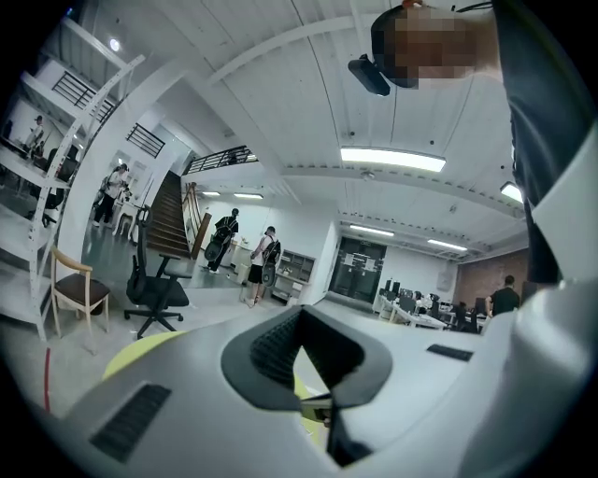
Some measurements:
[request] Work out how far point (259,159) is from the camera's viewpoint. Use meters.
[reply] 2.132 meters
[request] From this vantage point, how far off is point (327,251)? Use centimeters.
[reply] 356.6 centimeters
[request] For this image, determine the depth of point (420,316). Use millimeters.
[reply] 1574 millimeters
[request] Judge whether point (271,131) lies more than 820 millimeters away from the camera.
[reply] yep
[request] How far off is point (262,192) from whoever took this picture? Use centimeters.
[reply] 410.7 centimeters
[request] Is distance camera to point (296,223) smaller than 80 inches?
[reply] nope
